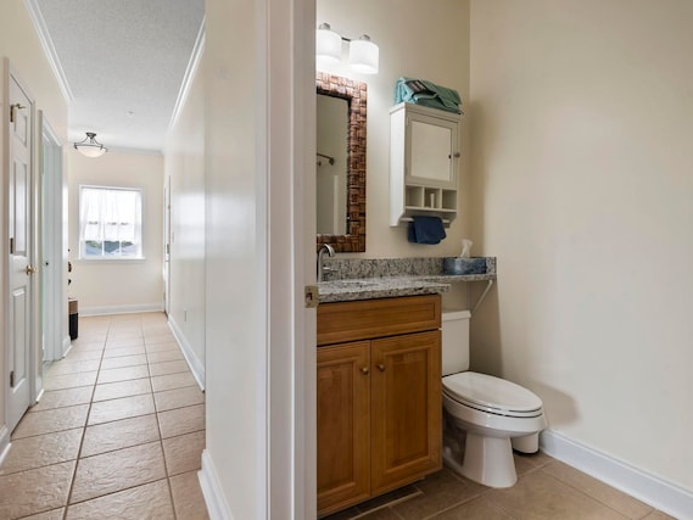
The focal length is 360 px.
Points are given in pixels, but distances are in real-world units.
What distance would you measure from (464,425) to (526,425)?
10.4 inches

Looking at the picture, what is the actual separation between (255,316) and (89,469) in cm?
149

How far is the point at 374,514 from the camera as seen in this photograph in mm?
1494

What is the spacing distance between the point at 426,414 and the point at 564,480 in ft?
2.59

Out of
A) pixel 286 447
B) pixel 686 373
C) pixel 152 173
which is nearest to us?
pixel 286 447

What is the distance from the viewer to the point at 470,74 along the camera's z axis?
2.42 metres

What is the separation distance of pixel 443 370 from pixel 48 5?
11.0ft

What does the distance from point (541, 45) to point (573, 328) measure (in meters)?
1.51

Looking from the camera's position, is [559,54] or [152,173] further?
[152,173]

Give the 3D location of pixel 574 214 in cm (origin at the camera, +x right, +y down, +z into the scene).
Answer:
(114, -23, 189)

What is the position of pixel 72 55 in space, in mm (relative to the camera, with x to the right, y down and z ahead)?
(-2226, -1660, 2851)

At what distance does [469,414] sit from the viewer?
1.68 metres

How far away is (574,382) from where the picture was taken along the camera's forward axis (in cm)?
191

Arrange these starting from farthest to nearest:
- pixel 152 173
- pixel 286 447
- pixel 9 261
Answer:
1. pixel 152 173
2. pixel 9 261
3. pixel 286 447

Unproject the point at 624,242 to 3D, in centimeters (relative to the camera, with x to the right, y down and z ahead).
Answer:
(126, -8, 172)

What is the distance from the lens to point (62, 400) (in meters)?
2.44

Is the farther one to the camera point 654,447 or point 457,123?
point 457,123

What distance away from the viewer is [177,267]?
397 centimetres

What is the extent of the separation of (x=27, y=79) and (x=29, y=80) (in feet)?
0.20

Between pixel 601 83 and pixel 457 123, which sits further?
pixel 457 123

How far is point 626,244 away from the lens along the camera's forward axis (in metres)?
1.71

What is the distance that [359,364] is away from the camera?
1413 millimetres

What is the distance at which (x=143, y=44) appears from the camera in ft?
8.96
